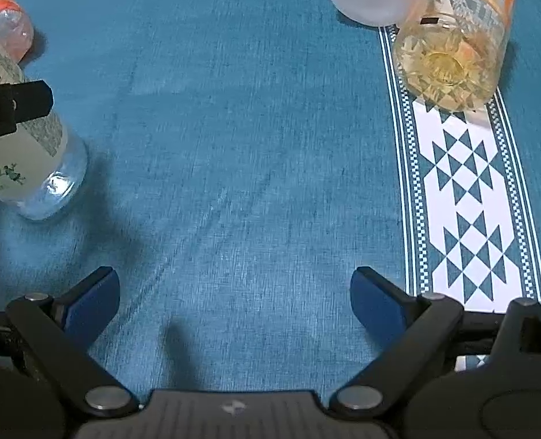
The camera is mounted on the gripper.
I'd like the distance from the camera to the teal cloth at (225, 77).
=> 10 inches
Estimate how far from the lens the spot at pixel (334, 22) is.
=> 10 inches
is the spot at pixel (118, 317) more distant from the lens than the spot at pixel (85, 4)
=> No
